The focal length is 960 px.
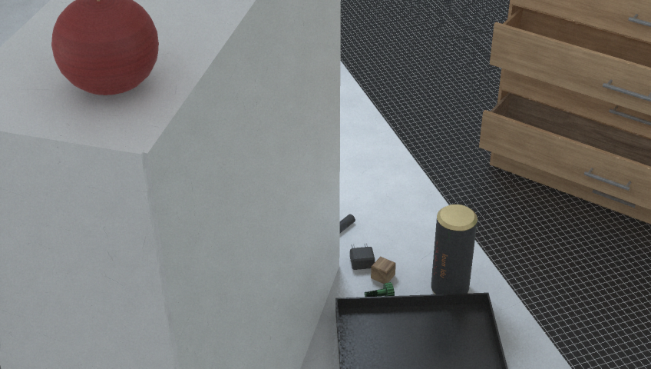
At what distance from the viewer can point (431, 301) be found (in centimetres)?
131.4

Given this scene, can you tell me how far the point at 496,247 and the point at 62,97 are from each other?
222.2 centimetres

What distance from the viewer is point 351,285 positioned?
135.4 cm

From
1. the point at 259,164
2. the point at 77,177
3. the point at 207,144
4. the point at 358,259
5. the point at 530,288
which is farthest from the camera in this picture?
the point at 530,288

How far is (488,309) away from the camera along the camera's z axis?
1.30 meters

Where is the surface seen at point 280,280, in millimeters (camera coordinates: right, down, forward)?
(-49, 105, 1059)

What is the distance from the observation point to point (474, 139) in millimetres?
3228

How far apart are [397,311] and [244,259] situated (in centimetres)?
44.9

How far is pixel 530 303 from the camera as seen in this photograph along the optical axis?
2620mm

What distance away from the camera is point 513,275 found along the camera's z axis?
8.880ft

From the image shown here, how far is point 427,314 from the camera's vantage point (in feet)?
4.28

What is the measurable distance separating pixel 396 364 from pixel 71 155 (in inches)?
26.79

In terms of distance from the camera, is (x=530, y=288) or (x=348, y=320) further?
(x=530, y=288)

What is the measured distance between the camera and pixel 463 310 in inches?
51.61

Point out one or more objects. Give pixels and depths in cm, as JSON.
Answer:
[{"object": "charger", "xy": [361, 257], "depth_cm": 137.0}, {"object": "block", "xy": [383, 270], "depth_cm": 134.2}]

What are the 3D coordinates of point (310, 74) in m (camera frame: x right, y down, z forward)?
(-0.016, -0.119, 1.044)

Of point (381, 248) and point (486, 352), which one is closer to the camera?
point (486, 352)

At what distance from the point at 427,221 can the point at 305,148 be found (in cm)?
43.5
